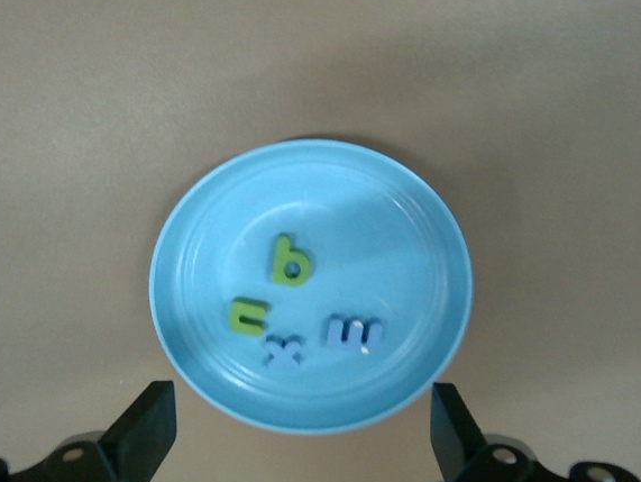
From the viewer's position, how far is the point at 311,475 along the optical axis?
348mm

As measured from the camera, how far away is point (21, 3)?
23.9 centimetres

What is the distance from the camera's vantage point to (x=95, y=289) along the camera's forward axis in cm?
29.1

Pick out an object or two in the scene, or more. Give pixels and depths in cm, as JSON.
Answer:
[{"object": "blue plate", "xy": [417, 238], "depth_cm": 27.9}]

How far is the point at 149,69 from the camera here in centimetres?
25.1

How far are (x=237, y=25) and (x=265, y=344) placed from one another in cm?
19.8

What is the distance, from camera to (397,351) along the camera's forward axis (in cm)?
30.4

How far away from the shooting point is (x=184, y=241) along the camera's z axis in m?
0.269

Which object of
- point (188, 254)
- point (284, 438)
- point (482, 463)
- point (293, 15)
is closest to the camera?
point (482, 463)

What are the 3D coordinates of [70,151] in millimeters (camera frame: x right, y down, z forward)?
(-151, -54, 264)

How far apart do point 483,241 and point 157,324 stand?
0.218 meters

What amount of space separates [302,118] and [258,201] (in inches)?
2.24

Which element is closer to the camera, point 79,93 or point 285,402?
point 79,93

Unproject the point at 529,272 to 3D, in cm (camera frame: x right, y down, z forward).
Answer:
(14.6, 2.2, 29.9)

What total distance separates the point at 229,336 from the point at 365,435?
0.136 m

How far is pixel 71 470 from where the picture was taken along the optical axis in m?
0.100

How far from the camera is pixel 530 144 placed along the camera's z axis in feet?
0.893

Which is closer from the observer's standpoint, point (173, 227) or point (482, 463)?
point (482, 463)
